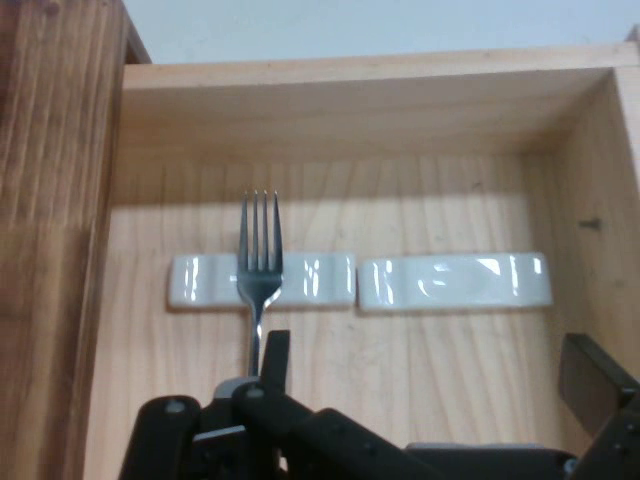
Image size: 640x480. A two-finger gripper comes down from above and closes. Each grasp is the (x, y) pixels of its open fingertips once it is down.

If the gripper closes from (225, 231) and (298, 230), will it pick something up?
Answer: Yes

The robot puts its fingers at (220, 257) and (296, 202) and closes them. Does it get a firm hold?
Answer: No

